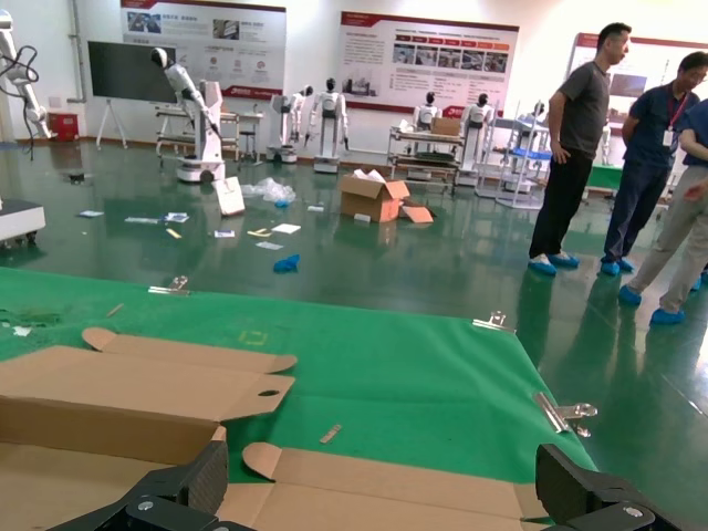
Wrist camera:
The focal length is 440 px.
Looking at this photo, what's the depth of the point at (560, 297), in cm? 298.7 centimeters.
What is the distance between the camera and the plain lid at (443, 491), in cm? 42.1 centimeters.
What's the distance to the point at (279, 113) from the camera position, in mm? 6339 millimeters.
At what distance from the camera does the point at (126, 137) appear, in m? 6.633 meters.
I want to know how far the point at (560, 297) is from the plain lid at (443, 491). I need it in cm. 288.9 centimeters.
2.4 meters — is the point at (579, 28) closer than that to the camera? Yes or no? No.
